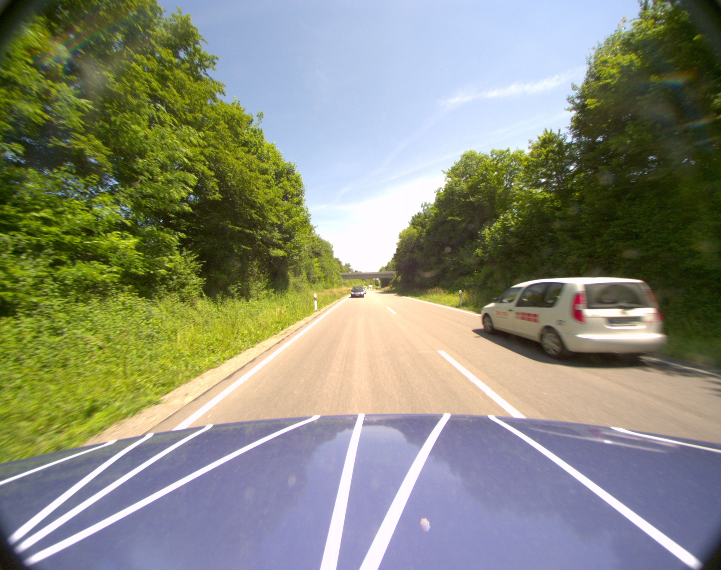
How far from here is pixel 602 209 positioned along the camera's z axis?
1124cm

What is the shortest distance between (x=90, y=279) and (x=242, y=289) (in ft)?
29.1

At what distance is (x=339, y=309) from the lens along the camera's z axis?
17.8 metres

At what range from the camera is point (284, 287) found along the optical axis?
861 inches

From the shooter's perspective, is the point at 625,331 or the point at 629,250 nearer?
the point at 625,331

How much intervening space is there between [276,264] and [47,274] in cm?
1461

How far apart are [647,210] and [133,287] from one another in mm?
18695

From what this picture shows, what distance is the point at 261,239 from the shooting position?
18.5m

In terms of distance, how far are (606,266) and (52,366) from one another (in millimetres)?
18100

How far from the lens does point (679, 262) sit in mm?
8488

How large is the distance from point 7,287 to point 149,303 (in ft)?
14.4

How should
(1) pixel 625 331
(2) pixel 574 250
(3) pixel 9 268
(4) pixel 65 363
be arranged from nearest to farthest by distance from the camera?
(1) pixel 625 331
(4) pixel 65 363
(3) pixel 9 268
(2) pixel 574 250

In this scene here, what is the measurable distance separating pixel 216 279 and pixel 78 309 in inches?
218

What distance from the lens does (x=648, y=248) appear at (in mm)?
9372

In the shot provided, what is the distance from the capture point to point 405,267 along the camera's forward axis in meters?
57.7

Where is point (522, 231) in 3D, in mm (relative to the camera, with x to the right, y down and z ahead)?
(10948, -3836, 17218)

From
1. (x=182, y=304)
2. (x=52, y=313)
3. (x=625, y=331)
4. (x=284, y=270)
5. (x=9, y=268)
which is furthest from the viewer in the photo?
(x=284, y=270)

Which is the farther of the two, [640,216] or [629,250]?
[629,250]

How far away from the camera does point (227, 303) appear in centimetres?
1338

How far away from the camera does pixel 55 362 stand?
14.9 feet

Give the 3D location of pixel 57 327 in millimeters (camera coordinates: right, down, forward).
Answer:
(-6553, 860, 5451)

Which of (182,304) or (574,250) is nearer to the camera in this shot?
(182,304)

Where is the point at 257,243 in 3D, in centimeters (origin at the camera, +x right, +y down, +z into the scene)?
(-766, -327, 1853)
